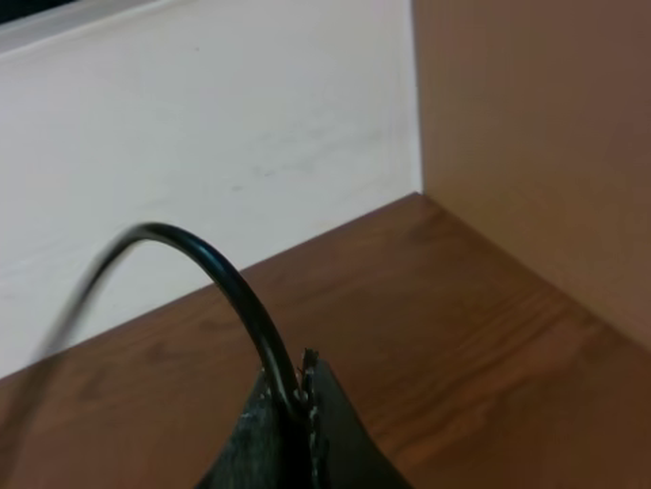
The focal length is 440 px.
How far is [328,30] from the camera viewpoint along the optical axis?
21.03 inches

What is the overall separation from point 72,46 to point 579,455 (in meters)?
0.61

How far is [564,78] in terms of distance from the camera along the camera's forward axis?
0.43m

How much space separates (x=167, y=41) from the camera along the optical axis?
1.489 feet

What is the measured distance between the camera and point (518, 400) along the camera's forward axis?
0.45 m

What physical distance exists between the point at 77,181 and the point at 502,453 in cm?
51.7

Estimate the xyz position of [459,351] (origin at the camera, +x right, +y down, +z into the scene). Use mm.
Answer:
(145, 116, 498)

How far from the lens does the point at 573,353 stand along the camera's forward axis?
18.82 inches

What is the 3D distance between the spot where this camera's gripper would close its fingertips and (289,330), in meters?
0.46

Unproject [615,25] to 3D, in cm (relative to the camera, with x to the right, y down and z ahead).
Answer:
(22.8, -17.4, 36.9)

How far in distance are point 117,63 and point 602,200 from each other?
0.51 meters

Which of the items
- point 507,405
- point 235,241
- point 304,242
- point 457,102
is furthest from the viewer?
point 304,242

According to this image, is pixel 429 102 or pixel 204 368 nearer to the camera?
pixel 204 368

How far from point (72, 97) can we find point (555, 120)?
0.49 metres

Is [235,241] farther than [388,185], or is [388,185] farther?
[388,185]

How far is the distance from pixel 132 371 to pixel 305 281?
253 millimetres

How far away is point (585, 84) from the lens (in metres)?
0.41

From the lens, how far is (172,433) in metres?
0.46

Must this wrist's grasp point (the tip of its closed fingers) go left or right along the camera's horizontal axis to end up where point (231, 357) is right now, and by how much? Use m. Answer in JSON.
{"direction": "left", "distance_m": 0.106}

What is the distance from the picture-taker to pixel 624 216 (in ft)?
1.42

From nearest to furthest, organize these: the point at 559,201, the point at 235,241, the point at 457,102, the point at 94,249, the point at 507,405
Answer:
the point at 507,405 → the point at 559,201 → the point at 94,249 → the point at 457,102 → the point at 235,241

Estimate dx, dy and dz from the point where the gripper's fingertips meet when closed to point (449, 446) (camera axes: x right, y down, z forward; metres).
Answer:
(0.124, 0.152, 0.325)

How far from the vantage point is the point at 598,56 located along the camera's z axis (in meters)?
0.39

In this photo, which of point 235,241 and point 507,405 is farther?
point 235,241

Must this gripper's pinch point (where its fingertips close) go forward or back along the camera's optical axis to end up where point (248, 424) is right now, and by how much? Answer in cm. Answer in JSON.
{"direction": "back", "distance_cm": 2.3}

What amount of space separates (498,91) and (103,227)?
48.7 centimetres

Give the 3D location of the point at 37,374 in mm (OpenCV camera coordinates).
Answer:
(-382, 172, 546)
